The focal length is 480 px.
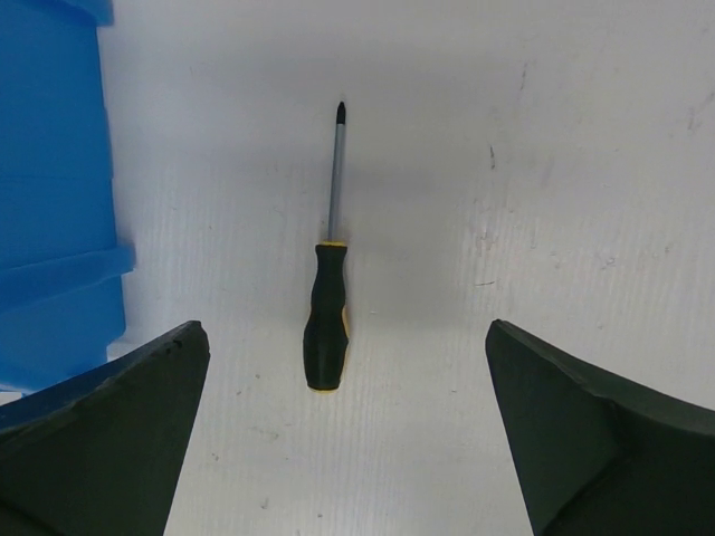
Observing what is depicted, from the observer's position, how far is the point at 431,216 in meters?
0.265

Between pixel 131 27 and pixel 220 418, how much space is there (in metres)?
0.230

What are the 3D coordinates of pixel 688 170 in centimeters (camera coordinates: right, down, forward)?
(17.2, -5.1, 25.0)

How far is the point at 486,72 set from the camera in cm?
25.0

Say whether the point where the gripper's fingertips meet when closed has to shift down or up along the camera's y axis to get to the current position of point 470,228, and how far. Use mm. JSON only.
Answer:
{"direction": "up", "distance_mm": 41}

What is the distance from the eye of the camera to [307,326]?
26.4cm

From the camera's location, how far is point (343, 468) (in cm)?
29.5

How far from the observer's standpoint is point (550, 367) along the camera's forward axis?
0.339 ft

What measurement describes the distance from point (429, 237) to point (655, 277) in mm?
124

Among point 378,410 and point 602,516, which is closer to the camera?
point 602,516

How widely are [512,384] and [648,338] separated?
0.184 m

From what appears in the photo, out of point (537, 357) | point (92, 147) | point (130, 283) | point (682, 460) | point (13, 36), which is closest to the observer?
point (682, 460)

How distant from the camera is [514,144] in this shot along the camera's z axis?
25.5cm

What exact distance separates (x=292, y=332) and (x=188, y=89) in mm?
148

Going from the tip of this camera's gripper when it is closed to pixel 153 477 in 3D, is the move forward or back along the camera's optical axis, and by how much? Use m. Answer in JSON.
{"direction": "back", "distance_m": 0.042}

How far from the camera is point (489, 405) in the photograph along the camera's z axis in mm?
281

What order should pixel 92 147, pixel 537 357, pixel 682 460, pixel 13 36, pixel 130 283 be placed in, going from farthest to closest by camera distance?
pixel 130 283 > pixel 92 147 > pixel 13 36 > pixel 537 357 > pixel 682 460

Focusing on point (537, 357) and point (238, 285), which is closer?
point (537, 357)

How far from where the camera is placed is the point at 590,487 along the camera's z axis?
0.087 metres

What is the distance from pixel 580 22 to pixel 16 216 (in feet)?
0.908

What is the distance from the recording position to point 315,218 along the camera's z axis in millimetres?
270

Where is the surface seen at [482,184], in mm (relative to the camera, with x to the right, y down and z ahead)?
(67, -45, 260)

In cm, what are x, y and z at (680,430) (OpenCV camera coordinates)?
(4.5, 2.2, 6.6)

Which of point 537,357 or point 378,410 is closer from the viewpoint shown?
point 537,357

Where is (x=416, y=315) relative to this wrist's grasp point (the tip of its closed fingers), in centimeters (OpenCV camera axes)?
(3.6, 0.8, 12.6)

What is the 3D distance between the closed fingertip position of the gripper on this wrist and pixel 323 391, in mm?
127

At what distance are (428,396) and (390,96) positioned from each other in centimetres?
17.1
